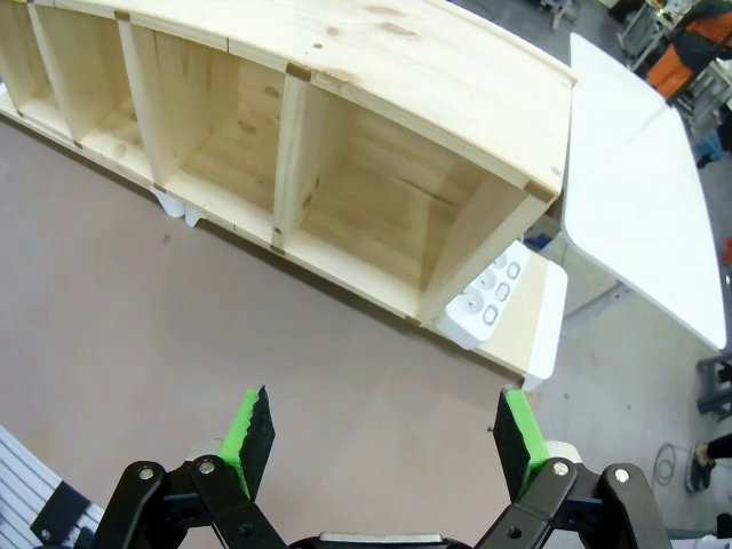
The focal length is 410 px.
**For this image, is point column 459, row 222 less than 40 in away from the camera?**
yes

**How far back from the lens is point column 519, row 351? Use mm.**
Somewhere near 542 mm.

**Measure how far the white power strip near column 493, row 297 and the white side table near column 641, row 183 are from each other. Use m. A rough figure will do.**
0.78 m or so.

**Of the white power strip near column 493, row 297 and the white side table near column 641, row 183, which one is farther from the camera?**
It's the white side table.

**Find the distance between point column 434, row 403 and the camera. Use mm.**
Point column 434, row 403 sits about 535 mm away.

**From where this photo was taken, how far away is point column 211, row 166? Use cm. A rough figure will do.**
52 cm from the camera.

